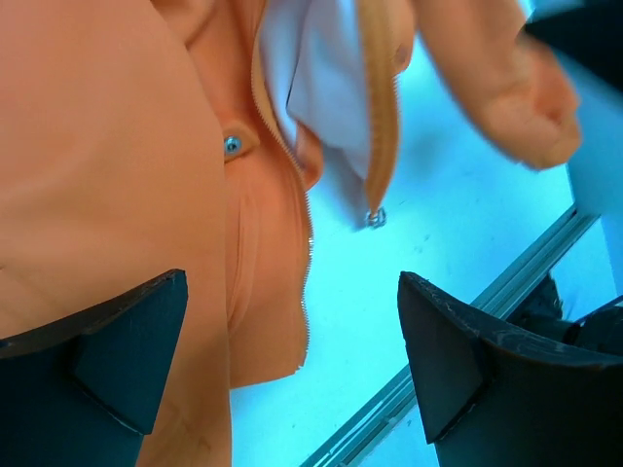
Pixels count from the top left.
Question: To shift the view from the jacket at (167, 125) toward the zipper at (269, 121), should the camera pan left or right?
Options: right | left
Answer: right

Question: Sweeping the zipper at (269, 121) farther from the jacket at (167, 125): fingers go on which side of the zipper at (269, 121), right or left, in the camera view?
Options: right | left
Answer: left

